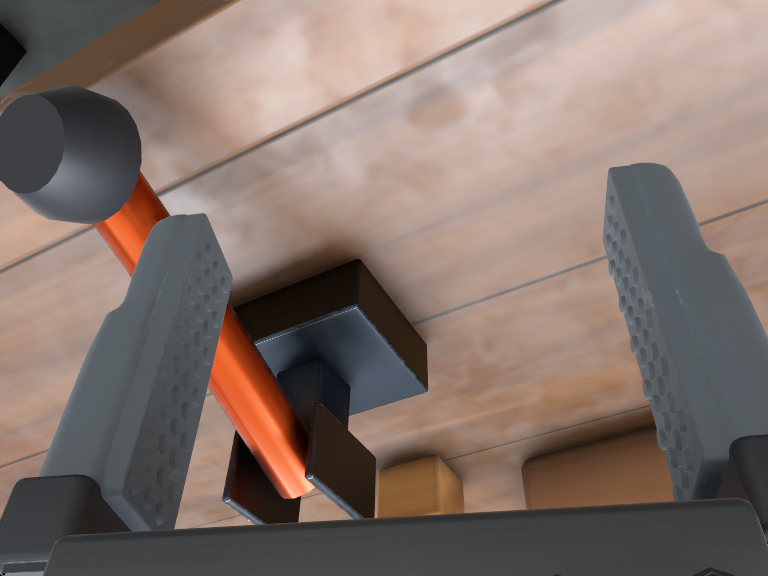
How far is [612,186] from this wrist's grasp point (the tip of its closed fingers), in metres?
0.036

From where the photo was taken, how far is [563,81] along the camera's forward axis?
30.3cm

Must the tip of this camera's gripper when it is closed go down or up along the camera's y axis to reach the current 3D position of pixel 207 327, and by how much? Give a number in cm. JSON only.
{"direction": "down", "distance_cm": 1.8}

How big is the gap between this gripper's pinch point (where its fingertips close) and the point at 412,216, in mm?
228

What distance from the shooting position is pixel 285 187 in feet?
1.131

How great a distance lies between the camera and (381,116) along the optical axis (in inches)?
12.45

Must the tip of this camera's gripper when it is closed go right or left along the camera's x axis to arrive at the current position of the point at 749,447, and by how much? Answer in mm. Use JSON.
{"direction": "right", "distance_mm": 36}

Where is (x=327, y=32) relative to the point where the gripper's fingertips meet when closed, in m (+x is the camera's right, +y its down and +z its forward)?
(-0.027, -0.091, 0.159)

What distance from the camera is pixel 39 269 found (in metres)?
0.387

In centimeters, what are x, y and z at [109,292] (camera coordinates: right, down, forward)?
(-15.1, 0.2, 39.9)

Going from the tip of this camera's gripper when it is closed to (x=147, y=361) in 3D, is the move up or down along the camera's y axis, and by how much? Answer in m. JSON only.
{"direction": "down", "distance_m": 0.022}

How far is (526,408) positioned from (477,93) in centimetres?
23.4

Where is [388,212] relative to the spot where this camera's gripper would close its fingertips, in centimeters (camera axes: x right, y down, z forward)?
(-0.2, -2.6, 22.5)

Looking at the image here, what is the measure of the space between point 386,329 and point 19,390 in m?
0.256

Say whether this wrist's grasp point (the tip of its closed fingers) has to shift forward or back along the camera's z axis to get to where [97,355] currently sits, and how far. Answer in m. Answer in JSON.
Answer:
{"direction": "back", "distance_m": 0.024}

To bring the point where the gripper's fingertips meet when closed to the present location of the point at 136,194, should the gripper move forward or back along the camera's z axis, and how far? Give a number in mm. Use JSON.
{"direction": "forward", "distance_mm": 158}

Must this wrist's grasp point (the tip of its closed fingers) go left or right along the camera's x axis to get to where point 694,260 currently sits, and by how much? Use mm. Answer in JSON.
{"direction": "right", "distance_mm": 39}

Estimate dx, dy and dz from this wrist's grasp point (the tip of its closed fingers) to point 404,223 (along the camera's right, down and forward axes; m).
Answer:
(0.006, -0.021, 0.229)

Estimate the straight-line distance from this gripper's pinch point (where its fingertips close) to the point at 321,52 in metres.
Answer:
0.188

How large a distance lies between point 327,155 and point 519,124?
3.43 inches
